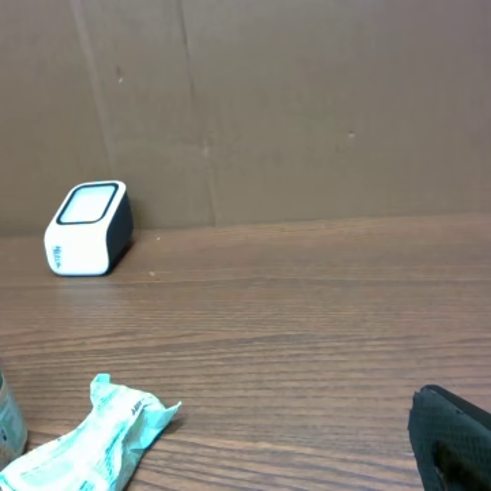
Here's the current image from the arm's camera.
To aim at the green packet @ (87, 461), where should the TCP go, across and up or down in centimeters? 7.1 centimetres to the left, then 16.8 centimetres down
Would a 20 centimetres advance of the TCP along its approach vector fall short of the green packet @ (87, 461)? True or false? False
